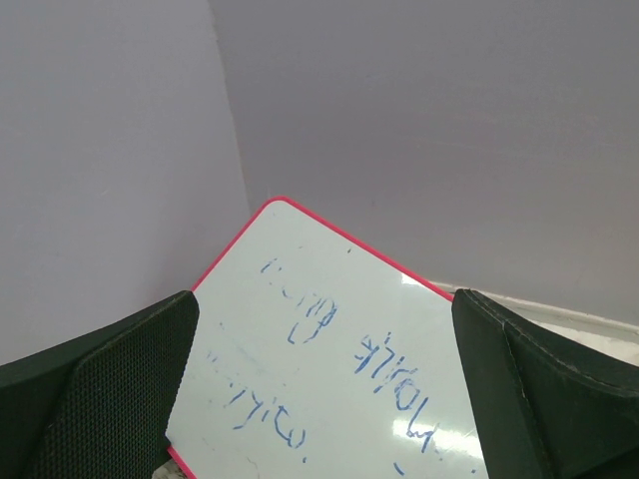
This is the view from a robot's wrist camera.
So how far away from us is the surface at 14,308 in this picture (centimetres)? Roughly is fine. Digits only. -> 38
So how far away from us is the surface at 120,404 in this picture (centimetres)? Roughly is fine. Digits only. -> 10
So how far away from us is the surface at 482,398 in this picture (centimetres)? Roughly is fine. Digits only. -> 12
So how far away from us is the surface at 238,420 in this picture (centimetres)? Roughly is fine. Digits only. -> 44
